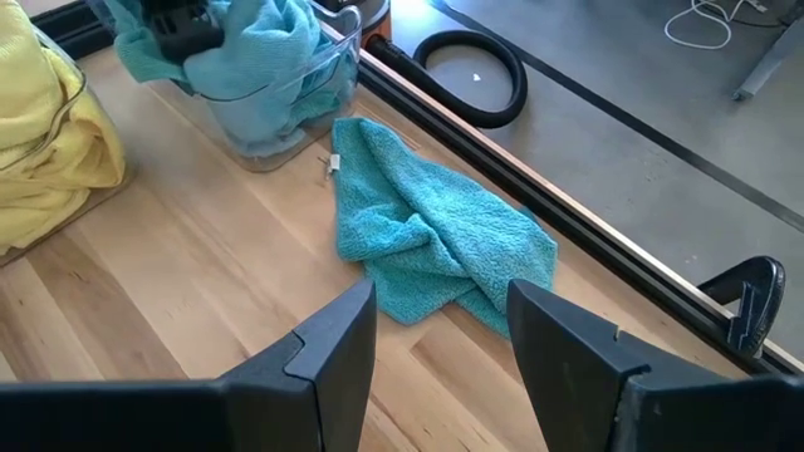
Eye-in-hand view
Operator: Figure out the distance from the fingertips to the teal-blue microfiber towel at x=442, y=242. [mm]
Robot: 244
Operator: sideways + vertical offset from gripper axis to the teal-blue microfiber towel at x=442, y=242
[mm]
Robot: 18 to the right / 82 down
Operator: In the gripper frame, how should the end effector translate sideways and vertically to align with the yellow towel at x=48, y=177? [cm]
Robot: 31.7 to the left / 2.6 down
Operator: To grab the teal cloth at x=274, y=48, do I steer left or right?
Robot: left
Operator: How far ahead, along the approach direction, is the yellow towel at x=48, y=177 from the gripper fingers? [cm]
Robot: 23.8
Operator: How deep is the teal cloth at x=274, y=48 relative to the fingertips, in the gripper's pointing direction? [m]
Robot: 0.272
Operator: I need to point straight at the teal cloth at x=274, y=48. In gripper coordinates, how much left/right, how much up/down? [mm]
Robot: 124 to the left / 76 up
